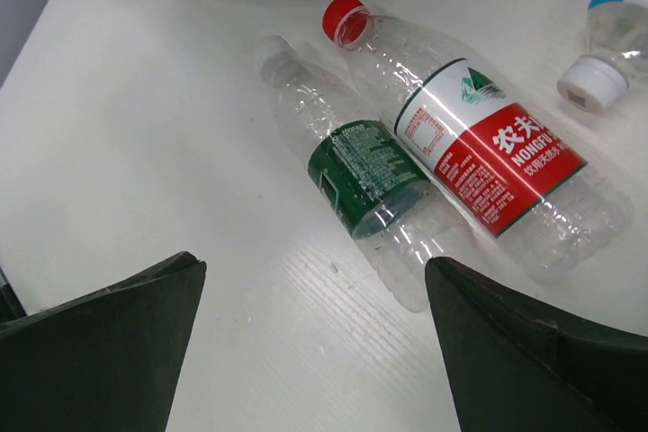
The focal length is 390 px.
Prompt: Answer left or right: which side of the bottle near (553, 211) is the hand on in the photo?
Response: left

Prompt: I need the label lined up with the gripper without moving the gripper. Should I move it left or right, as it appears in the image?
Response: left

